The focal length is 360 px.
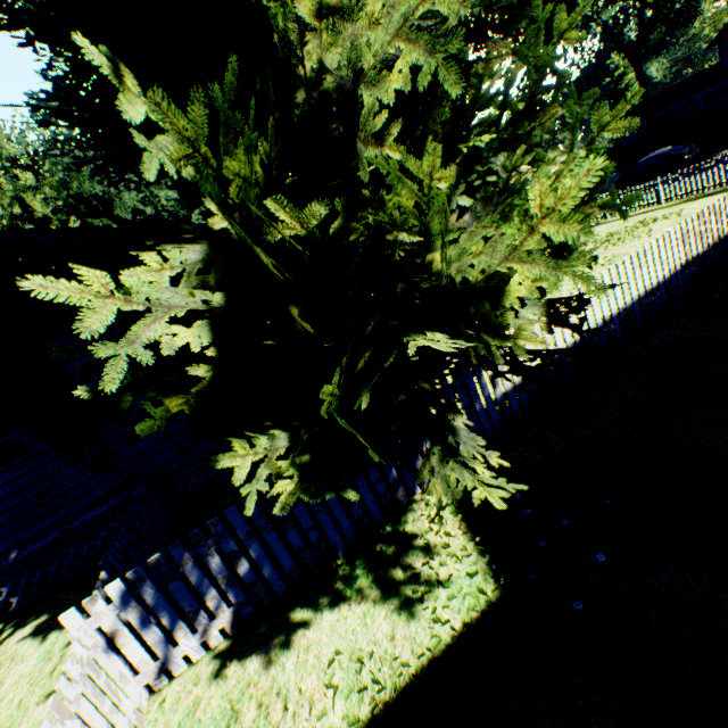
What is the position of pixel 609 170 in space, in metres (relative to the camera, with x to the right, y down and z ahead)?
(2.18, -1.72, 3.23)

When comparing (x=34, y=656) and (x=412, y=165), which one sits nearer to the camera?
(x=412, y=165)

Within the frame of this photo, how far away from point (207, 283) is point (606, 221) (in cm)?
2223

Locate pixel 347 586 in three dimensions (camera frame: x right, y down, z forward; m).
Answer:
(-0.20, 2.76, 4.51)

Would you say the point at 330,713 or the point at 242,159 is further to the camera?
the point at 330,713

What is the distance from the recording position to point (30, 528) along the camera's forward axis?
729 cm

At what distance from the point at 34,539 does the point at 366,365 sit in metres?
8.61

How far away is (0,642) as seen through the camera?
6.57 metres

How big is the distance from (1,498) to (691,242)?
1496cm

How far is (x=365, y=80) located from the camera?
3.20 m

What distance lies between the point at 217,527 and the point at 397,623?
7.46 feet

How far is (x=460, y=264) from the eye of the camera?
328 cm

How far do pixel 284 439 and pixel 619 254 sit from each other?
14038mm

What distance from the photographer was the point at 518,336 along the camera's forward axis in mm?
3262

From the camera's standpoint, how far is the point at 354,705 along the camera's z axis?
3273mm

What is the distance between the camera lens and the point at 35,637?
625cm

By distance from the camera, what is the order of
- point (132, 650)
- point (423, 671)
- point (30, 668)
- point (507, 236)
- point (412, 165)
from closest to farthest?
point (412, 165) < point (507, 236) < point (423, 671) < point (132, 650) < point (30, 668)

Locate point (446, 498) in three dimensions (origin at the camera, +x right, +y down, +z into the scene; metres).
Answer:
(1.18, 1.93, 5.20)

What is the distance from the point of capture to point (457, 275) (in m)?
3.52

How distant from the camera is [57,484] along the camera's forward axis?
7406 mm

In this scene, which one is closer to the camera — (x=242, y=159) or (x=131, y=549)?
(x=242, y=159)

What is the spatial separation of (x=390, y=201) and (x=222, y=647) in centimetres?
545

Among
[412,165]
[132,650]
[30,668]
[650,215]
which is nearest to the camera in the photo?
[412,165]
